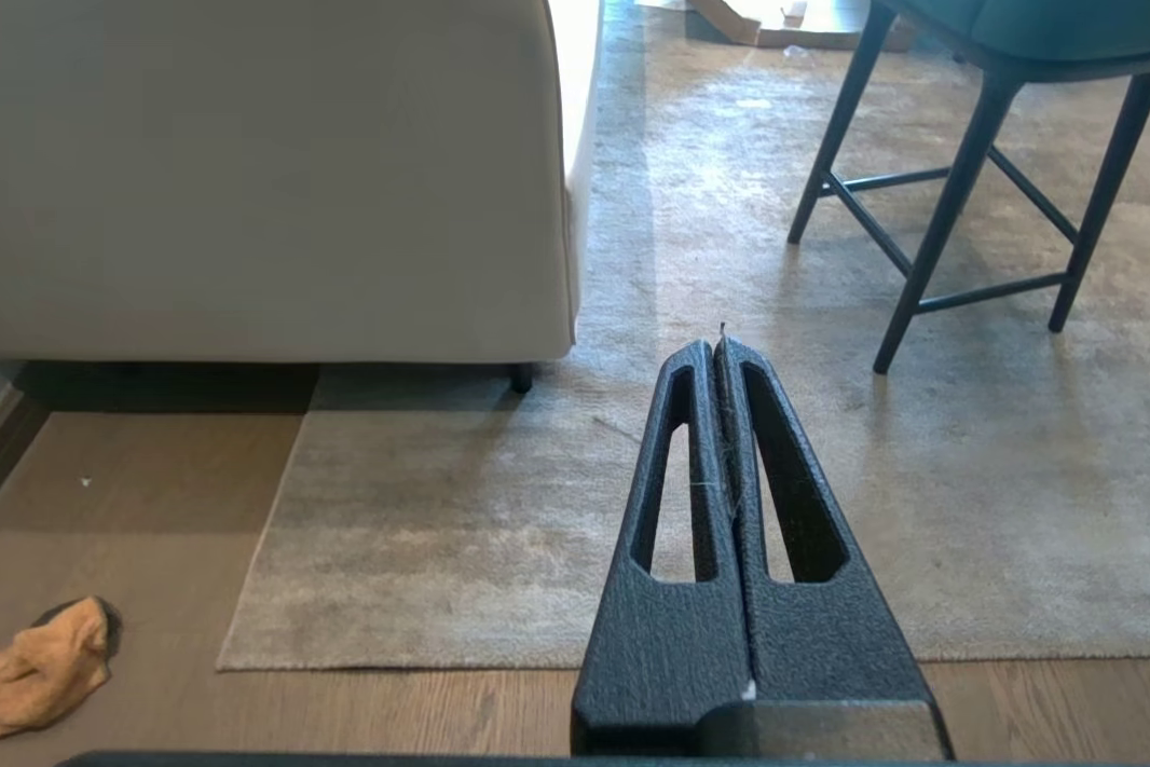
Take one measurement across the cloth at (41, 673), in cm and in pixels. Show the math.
True size ≈ 11.4 cm
Edge pixels: (15, 634), (68, 713)
Size in the image = √((68 - 15)² + (713 - 634)²) = 95 px
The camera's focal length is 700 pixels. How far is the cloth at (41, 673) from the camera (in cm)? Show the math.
Depth = focal length × true size / size in the image = 700 × 11.4 / 95 = 84.0 cm
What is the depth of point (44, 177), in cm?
74.7
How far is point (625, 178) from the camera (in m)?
1.530
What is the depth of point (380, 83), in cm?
67.7
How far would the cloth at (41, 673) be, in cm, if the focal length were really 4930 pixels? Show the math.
Depth = focal length × true size / size in the image = 4930 × 11.4 / 95 = 591.6 cm
